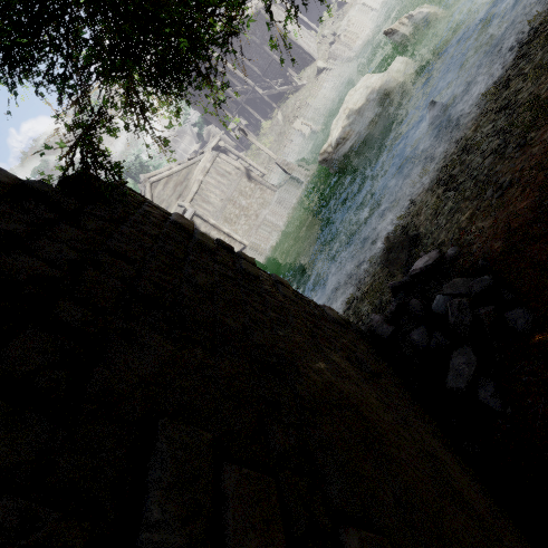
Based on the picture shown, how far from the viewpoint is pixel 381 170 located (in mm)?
16683

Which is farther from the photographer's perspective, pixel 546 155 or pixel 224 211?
pixel 224 211

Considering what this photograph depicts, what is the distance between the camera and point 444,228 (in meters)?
8.71

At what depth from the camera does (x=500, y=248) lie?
633cm

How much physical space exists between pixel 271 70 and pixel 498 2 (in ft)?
85.1

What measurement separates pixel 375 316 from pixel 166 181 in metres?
23.0

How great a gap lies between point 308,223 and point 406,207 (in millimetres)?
10630

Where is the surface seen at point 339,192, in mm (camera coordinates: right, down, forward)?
(3721, -4537, 20119)

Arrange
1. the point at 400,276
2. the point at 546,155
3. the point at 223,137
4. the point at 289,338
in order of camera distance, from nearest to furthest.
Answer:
the point at 289,338, the point at 546,155, the point at 400,276, the point at 223,137

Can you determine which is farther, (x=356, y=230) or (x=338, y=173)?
(x=338, y=173)

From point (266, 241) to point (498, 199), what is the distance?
20.5 meters

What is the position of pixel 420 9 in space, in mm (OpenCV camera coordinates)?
(7834, -14076, 19462)

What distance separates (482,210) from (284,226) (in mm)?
18998

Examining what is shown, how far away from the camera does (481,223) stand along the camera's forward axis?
289 inches

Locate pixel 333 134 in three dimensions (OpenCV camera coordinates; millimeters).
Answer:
(3503, -8143, 21204)

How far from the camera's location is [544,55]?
883 centimetres

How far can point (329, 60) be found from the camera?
109 ft

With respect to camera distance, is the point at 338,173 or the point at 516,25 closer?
the point at 516,25

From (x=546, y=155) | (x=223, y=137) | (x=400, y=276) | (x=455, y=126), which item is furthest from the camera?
(x=223, y=137)

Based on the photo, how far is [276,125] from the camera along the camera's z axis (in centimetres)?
3678

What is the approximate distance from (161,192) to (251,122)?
2002cm

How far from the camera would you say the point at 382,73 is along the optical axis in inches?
790

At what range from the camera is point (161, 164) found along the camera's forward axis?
1905 inches
